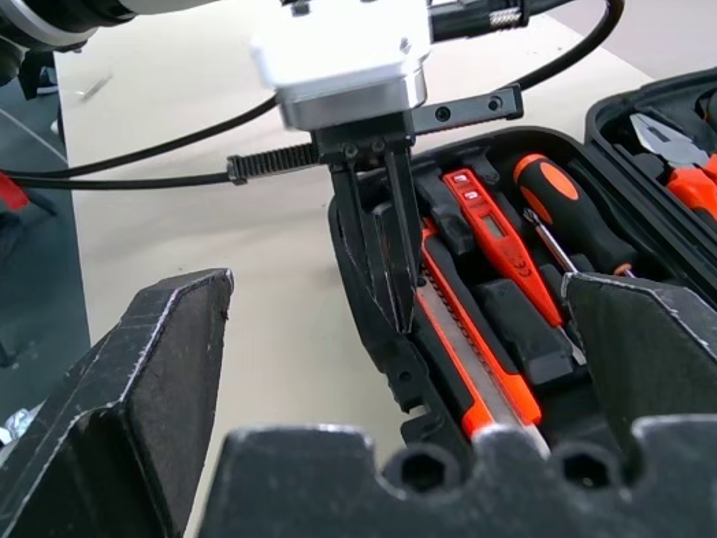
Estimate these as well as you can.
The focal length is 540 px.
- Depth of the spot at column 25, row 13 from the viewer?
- About 24 centimetres
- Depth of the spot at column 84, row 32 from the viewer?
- About 26 centimetres
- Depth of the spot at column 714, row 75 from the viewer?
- About 31 centimetres
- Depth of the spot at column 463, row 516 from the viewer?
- About 4 centimetres
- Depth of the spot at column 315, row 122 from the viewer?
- About 15 centimetres
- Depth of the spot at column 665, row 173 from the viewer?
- About 27 centimetres
